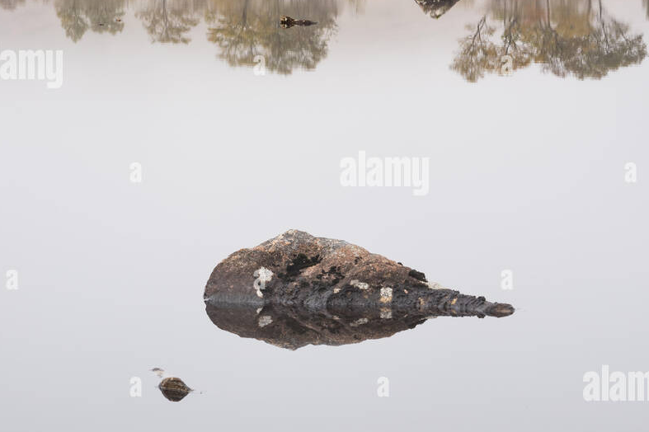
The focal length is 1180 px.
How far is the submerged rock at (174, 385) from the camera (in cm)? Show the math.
Edge pixels: (152, 369), (184, 399)
Real size ≈ 30.9 cm
Apparent size = √((184 − 152)² + (399 − 369)²) = 44 px
Distance from the camera = focal length × real size ÷ apparent size = 1180 × 30.9 ÷ 44 = 828.7 cm
